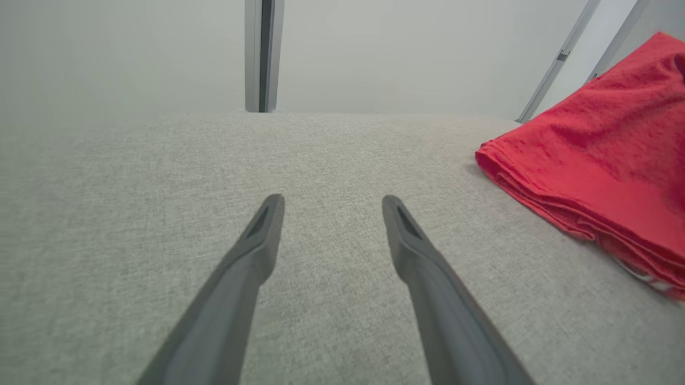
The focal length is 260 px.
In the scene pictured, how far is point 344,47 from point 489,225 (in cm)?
54.3

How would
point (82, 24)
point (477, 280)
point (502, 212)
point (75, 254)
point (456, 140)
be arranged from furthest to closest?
point (82, 24)
point (456, 140)
point (502, 212)
point (477, 280)
point (75, 254)

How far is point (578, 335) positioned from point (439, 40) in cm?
74.1

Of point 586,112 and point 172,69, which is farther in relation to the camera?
point 172,69

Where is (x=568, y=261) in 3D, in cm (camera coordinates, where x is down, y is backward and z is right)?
(5.5, -17.5, 15.5)

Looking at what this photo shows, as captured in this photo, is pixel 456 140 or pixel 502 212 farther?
pixel 456 140

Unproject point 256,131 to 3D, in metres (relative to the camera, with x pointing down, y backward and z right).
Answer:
(-0.049, -0.251, -0.083)

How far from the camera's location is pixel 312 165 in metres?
0.211

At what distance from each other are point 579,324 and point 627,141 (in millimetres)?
176

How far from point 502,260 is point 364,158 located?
13.1cm

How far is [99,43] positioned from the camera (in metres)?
0.406

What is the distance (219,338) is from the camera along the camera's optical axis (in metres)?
0.056

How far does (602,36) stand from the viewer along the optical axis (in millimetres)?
885

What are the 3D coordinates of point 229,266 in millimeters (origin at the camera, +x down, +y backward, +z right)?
(23, -71, -31)

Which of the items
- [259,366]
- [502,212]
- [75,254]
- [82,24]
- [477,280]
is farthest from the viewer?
[82,24]

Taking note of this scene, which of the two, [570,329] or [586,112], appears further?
[586,112]

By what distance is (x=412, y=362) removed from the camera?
0.107 m

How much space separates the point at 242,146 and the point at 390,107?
61.0 centimetres

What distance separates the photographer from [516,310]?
137 millimetres

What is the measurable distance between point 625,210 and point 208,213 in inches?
11.53

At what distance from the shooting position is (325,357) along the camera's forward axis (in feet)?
0.336

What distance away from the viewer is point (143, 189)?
157mm

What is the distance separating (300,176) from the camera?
195 millimetres
